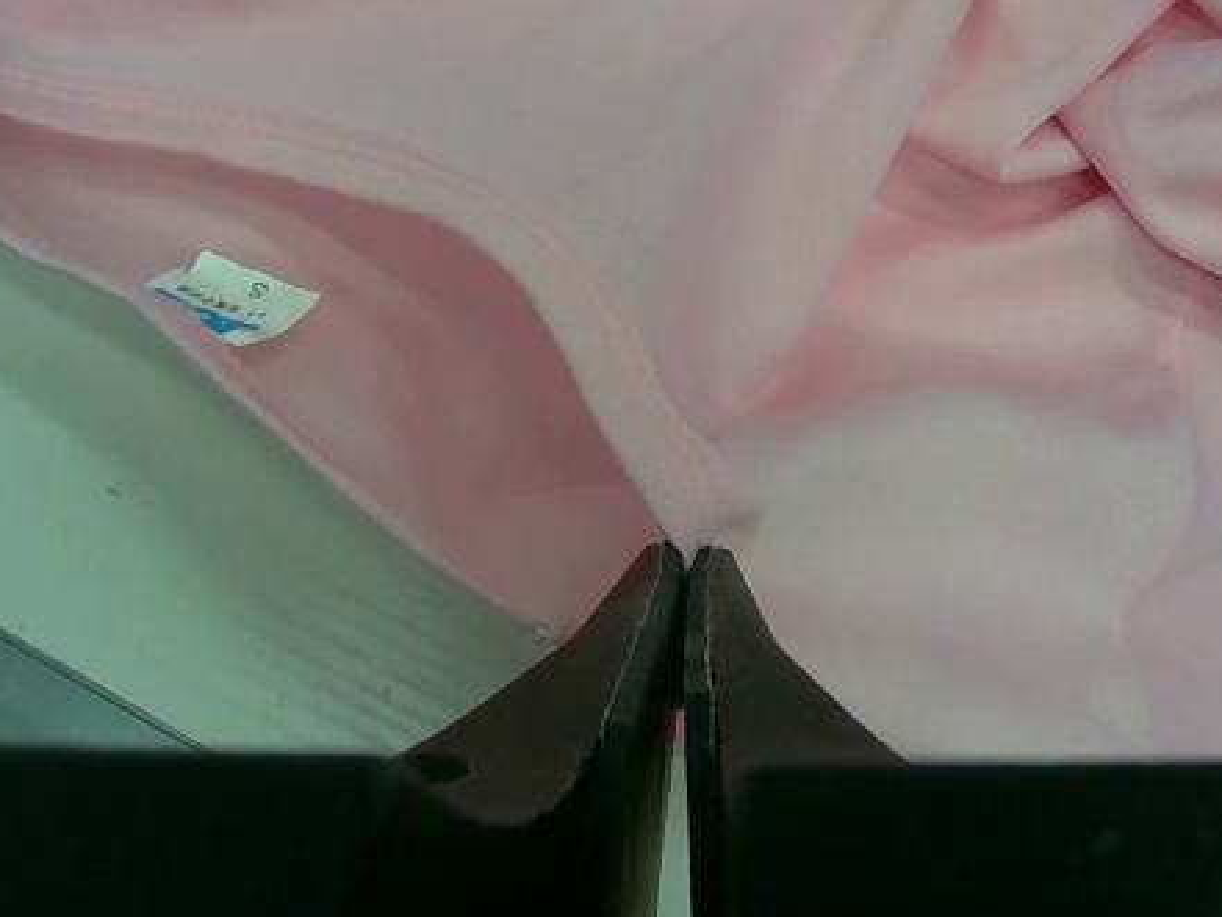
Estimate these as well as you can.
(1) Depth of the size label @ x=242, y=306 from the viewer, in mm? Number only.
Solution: 227
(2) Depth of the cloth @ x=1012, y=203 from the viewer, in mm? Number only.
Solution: 253
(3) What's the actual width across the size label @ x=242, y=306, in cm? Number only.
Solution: 1.5
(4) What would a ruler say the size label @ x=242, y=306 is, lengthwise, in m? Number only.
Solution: 0.028
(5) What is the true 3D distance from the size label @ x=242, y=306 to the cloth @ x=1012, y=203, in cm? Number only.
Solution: 17.3
